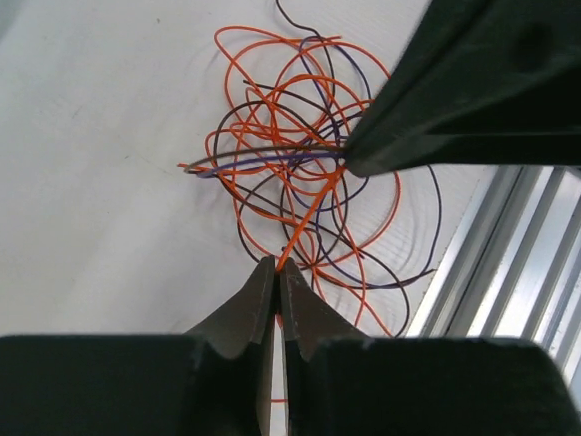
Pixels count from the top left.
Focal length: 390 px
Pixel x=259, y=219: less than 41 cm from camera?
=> yes
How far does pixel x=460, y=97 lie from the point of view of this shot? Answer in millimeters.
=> approximately 92 mm
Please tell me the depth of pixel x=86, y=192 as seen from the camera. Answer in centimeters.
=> approximately 24.6 cm
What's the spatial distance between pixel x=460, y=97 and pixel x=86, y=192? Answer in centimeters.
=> approximately 23.0 cm
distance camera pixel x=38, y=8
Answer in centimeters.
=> approximately 25.5 cm
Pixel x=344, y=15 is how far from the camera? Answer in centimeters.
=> approximately 29.2 cm
